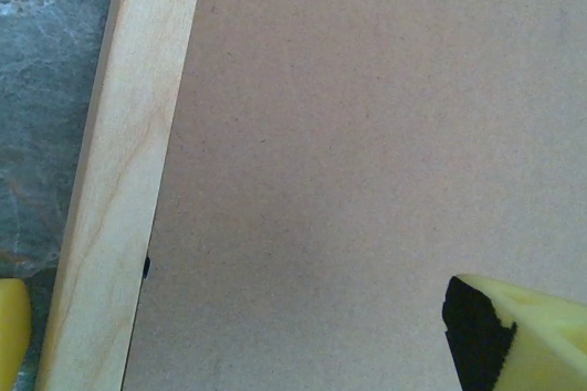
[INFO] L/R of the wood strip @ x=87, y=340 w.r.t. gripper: left
